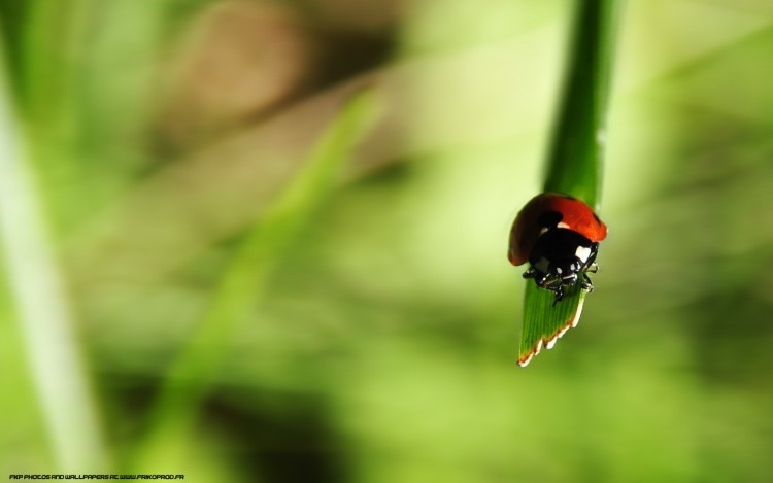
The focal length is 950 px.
How far would I have to move to get from the blurred grass blade at (247, 285) to the ladybug at (557, 242) in a straight line in millimetres? Reply in plain English. Just about 23 mm.
